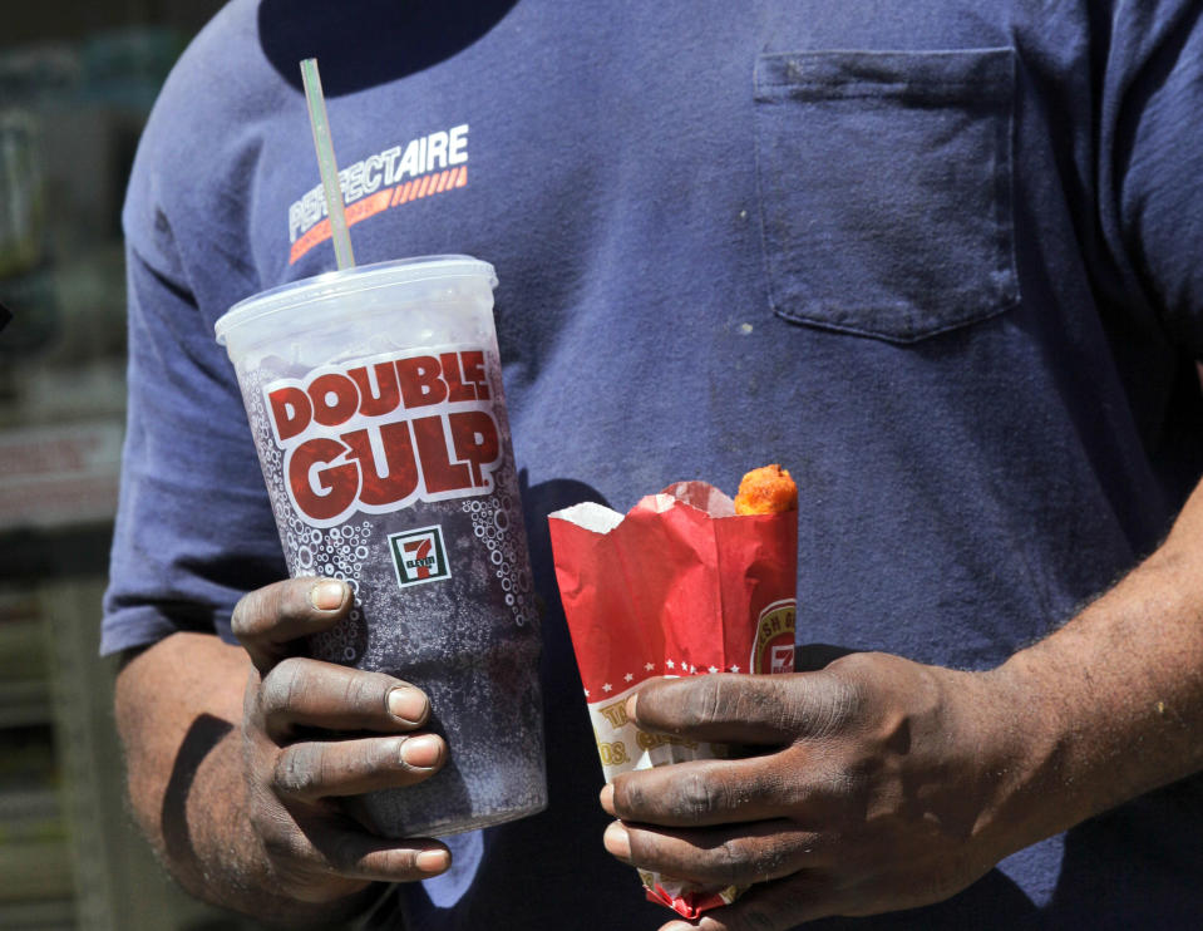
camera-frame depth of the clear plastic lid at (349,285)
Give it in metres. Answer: 0.768m.
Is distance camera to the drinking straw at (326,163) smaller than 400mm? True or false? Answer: False.
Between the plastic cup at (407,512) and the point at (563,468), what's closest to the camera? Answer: The plastic cup at (407,512).
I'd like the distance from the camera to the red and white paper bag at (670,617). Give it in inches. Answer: 29.7in.
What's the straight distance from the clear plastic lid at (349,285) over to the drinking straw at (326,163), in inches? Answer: 2.0in.
